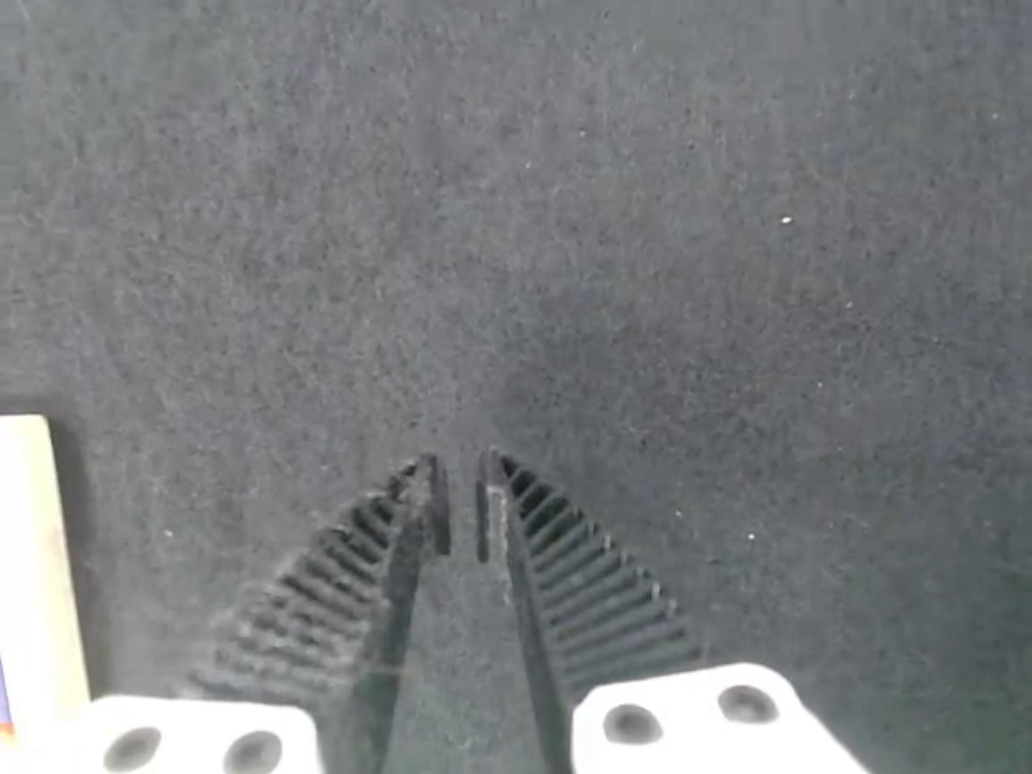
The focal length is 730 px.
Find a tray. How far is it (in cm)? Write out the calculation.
Pixel: (24, 565)
Endpoints: (45, 418), (45, 724)
Apparent size = 724 - 418 = 306 px
Physical size: about 5.9 cm
Distance from the camera = focal length * physical size / apparent size = 730 * 5.9 / 306 = 14.1 cm
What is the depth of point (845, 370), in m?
0.141
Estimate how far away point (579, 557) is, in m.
0.095
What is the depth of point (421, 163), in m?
0.138
